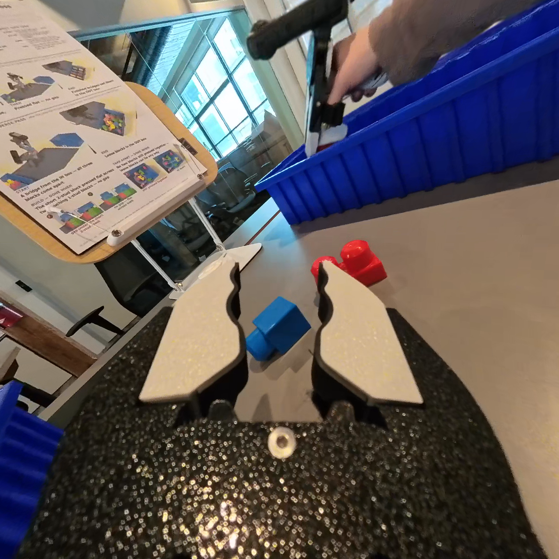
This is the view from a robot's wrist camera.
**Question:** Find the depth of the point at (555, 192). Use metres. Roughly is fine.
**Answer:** 0.19 m.

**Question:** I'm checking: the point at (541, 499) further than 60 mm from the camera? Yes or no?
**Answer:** Yes.

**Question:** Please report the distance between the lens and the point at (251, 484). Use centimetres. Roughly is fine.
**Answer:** 4 cm.

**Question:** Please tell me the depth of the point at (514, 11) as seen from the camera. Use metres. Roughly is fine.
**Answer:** 0.22 m.

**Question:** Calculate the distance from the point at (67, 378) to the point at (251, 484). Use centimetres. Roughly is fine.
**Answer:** 405 cm.

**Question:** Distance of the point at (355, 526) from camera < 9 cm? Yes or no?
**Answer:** Yes.

